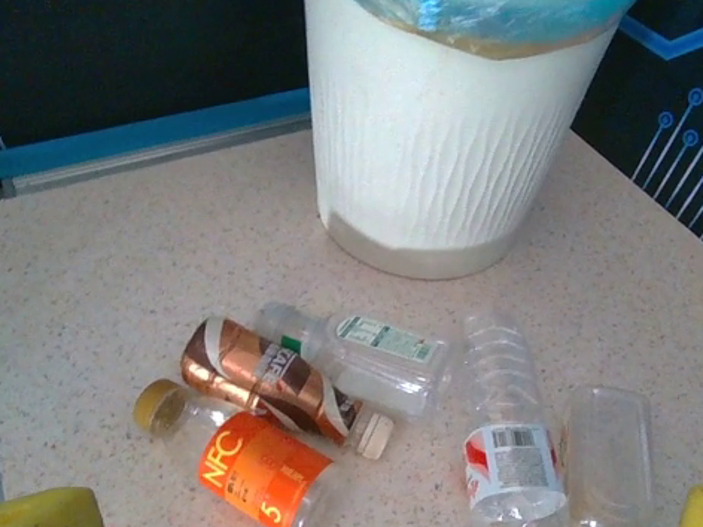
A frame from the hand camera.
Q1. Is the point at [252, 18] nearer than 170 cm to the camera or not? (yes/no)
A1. Yes.

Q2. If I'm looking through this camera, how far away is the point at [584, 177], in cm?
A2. 69.8 cm.

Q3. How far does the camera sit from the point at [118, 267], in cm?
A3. 55.9 cm.

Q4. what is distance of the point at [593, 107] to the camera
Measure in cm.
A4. 73.2 cm.

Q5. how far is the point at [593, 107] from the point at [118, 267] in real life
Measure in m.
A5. 0.588 m.

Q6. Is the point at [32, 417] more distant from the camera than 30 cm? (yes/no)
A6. Yes.

